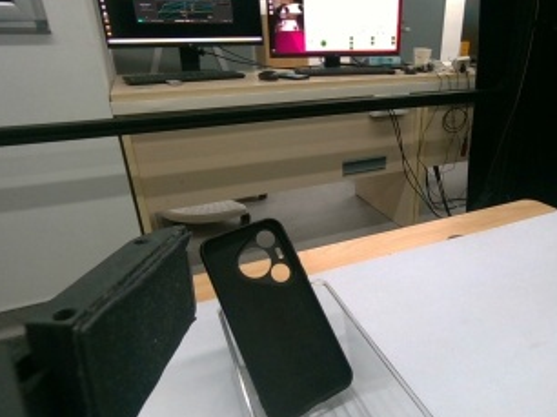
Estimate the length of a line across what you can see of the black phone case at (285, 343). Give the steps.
True span ≈ 16.3 cm
Edges: (232, 232), (315, 405)
Span in pixels = √((315 - 232)² + (405 - 232)²) = 192 px
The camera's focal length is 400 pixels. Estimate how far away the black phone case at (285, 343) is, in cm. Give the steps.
Distance = focal length · true span / span in pixels = 400 · 16.3 / 192 = 34.0 cm
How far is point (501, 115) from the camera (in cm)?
148.0
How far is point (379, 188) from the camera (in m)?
2.132
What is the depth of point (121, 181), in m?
1.300
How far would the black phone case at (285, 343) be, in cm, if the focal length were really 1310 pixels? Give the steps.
Distance = focal length · true span / span in pixels = 1310 · 16.3 / 192 = 111.2 cm
